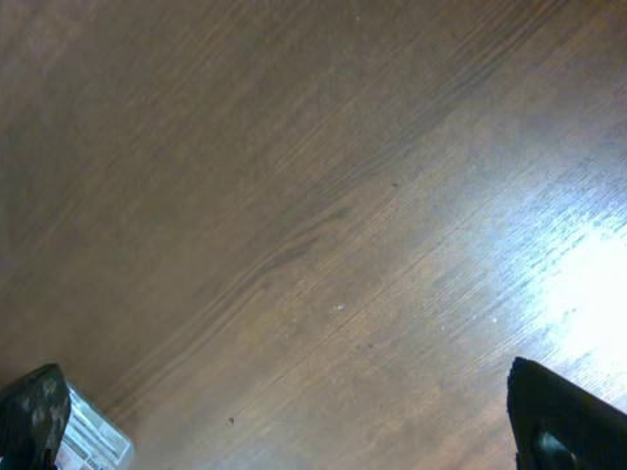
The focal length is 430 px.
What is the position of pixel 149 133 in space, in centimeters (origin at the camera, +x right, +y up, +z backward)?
(-14.5, 9.0, -36.2)

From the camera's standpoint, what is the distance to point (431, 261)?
380 millimetres

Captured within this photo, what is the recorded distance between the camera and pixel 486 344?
393 mm

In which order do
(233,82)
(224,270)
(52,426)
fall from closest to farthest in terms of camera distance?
(52,426) → (233,82) → (224,270)

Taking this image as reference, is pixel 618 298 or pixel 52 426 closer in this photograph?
pixel 52 426

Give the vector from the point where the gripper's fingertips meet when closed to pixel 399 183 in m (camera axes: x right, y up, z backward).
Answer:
(0.081, 0.078, -0.275)

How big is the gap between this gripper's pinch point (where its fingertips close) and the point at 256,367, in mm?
319

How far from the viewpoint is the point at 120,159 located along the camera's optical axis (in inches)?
14.39

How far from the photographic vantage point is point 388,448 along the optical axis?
409mm

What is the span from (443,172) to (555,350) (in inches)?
7.38

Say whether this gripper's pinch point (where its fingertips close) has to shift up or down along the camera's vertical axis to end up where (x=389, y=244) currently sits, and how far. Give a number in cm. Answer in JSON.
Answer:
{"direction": "up", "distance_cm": 2.6}

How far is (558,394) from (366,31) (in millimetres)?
332

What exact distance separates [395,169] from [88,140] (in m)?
0.273

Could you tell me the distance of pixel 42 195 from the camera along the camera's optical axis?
371 mm

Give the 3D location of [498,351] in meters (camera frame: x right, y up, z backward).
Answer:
(0.163, -0.104, -0.394)

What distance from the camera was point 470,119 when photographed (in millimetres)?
362

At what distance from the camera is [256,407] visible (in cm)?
40.3

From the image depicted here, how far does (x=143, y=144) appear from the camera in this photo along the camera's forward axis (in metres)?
0.364

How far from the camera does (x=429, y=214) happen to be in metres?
0.374

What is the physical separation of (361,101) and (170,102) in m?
0.164

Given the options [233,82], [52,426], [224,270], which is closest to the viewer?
[52,426]

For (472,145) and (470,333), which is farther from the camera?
(470,333)

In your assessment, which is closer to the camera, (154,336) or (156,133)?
(156,133)

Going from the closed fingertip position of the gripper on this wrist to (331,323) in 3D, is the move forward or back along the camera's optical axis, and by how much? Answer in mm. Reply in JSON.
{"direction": "forward", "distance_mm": 295}

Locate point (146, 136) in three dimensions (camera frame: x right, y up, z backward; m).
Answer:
(-0.148, 0.088, -0.362)

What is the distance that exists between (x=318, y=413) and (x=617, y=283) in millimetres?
283

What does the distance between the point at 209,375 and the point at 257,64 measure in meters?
0.287
